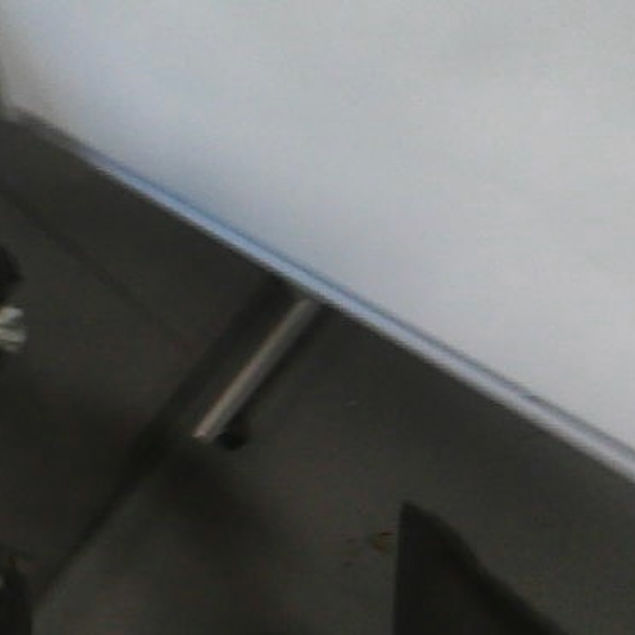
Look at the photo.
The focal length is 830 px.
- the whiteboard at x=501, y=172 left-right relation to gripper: right
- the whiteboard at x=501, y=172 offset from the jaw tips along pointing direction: 290 millimeters
